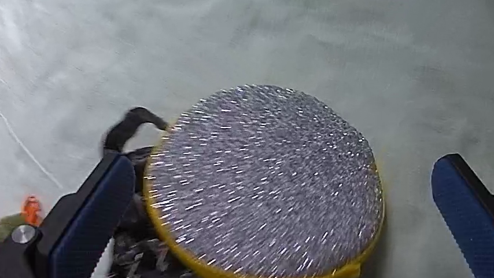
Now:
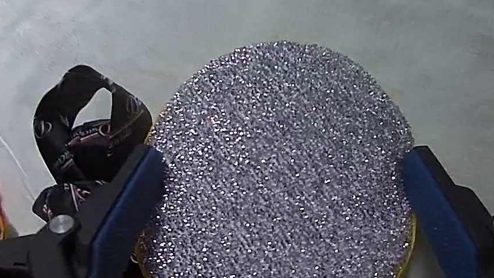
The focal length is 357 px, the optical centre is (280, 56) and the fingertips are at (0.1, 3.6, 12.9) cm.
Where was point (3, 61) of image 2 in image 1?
[40, 105]
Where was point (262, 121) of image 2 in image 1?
[263, 136]
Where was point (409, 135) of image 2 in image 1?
[367, 143]
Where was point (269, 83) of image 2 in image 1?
[265, 110]
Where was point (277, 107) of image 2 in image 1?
[274, 126]
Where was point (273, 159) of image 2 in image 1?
[278, 160]
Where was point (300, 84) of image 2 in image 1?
[287, 113]
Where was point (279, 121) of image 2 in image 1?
[276, 136]
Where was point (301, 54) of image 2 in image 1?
[284, 94]
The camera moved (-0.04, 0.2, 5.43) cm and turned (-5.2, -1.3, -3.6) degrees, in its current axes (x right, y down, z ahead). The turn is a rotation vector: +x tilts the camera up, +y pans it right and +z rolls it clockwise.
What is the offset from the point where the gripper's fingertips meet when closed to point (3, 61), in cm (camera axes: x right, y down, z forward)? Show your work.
In image 1: (40, 105)
Lens distortion: too large to triangulate
Depth by eye ≈ 18.7 cm
Right of the camera ≈ -18.7 cm
Down from the camera ≈ 0.3 cm
Offset = (right, down, depth) - fingertips = (-18.7, 0.3, 18.7) - (0.1, 3.6, 12.9) = (-18.8, -3.3, 5.8) cm
Would closing now pinch that exact spot? no
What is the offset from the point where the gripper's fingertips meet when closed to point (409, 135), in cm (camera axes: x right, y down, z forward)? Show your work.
In image 1: (367, 143)
Lens distortion: too large to triangulate
Depth by eye ≈ 11.1 cm
Right of the camera ≈ 4.3 cm
Down from the camera ≈ 2.6 cm
Offset = (right, down, depth) - fingertips = (4.3, 2.6, 11.1) - (0.1, 3.6, 12.9) = (4.2, -1.0, -1.8) cm
Would closing now pinch that exact spot? maybe
